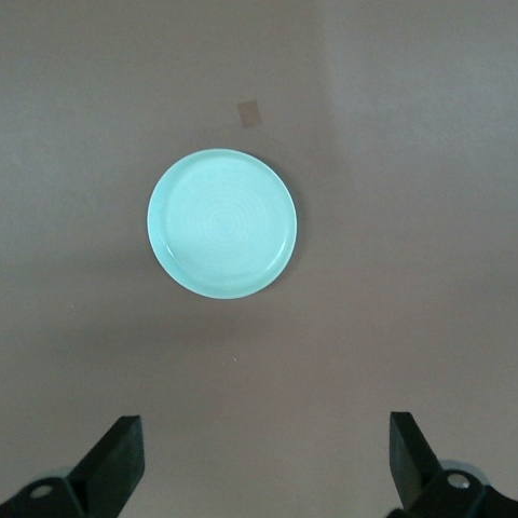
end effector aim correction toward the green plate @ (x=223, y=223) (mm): left 79; up 80
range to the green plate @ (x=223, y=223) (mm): 526
